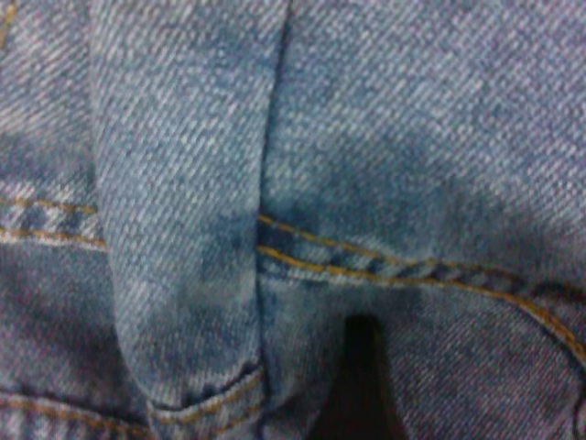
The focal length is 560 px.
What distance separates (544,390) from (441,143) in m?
0.057

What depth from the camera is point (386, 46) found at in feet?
0.352

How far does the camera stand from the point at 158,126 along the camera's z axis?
0.104m

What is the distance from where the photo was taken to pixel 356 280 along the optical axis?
0.113 meters

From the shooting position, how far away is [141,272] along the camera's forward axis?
0.108 m

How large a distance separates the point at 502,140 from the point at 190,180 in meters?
0.060

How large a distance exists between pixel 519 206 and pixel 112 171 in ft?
0.256

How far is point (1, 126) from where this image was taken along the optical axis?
0.115 m

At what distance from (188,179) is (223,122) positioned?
0.013 meters

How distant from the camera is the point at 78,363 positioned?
12.5cm

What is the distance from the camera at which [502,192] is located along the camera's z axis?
10.8cm

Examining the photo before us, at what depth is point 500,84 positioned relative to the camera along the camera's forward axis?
109 millimetres

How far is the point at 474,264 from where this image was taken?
0.115m

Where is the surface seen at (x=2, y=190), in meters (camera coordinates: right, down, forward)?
(-0.060, -0.007, 0.115)

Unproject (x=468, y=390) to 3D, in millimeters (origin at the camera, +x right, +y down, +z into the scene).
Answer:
(35, 34, 116)

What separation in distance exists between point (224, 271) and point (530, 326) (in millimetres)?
65

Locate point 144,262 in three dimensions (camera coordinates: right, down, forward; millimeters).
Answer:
(-30, 7, 108)

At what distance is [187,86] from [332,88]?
0.090 feet
